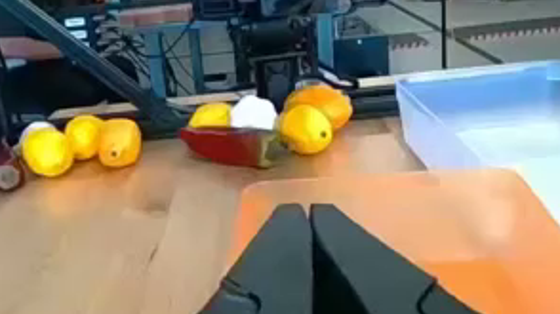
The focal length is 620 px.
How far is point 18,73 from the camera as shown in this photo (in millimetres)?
891

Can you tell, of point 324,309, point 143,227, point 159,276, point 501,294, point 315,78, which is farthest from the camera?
point 315,78

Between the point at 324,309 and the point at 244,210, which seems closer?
the point at 324,309

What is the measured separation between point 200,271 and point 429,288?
1.340ft

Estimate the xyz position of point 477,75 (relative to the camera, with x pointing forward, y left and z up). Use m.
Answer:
(0.693, -0.216, 0.091)

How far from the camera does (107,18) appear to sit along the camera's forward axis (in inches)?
84.07

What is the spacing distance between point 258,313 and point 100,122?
2.274 feet

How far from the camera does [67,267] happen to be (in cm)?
49.2

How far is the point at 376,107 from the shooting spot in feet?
2.561

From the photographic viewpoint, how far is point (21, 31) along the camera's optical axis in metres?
0.822

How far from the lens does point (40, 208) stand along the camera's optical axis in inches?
23.85

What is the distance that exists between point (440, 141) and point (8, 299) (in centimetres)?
37.6

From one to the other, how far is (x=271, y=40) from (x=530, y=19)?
13.083ft

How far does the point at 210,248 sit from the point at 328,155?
0.215m

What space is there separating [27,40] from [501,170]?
69.0cm

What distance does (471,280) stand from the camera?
16.79 inches

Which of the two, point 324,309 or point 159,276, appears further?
point 159,276

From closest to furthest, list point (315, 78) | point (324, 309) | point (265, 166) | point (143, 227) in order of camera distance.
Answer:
point (324, 309), point (143, 227), point (265, 166), point (315, 78)

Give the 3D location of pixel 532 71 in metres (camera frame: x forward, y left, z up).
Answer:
(0.696, -0.278, 0.095)

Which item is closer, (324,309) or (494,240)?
(324,309)

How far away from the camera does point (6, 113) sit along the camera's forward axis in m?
0.785

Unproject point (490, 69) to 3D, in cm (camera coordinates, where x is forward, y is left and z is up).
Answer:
(70.1, -23.4, 9.9)

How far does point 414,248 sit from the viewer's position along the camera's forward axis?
44.9 centimetres
